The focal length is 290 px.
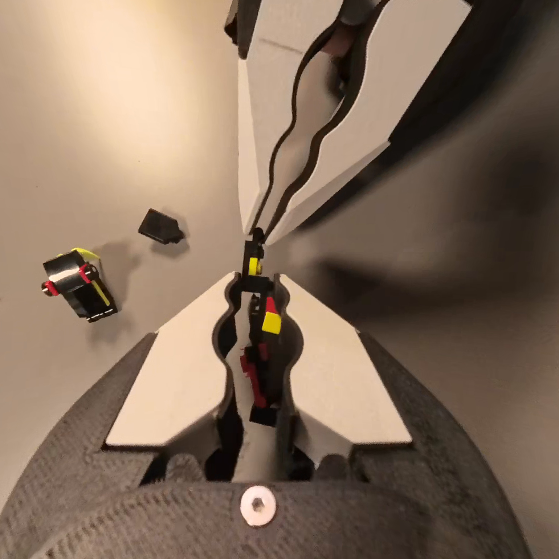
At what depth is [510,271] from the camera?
6.50 inches

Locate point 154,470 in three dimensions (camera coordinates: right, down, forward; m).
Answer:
(-0.026, 0.039, 0.055)

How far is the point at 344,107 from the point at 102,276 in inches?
5.87

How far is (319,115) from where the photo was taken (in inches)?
7.42

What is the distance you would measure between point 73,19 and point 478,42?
0.807 ft

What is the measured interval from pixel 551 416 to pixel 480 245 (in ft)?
0.300

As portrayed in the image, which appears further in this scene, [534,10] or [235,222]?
[534,10]

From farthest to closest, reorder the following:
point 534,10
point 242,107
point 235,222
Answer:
1. point 534,10
2. point 235,222
3. point 242,107

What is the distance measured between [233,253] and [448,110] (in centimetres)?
15.1

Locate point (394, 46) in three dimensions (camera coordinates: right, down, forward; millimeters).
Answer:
(37, -77, 109)

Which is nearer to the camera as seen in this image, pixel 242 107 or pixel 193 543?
pixel 193 543

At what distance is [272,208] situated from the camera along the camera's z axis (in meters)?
0.174

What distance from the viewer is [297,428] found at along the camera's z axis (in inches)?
2.74

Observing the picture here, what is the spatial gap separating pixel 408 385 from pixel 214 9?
0.253 metres

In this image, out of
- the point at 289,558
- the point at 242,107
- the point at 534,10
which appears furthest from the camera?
the point at 534,10

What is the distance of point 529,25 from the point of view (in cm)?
20.2

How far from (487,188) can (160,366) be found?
0.633 feet

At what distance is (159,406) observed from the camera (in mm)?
67

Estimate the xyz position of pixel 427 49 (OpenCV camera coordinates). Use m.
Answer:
(0.049, -0.076, 0.110)

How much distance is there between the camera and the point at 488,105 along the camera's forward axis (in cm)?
18.9

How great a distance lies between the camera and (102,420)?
0.205ft

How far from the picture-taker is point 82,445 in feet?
0.187
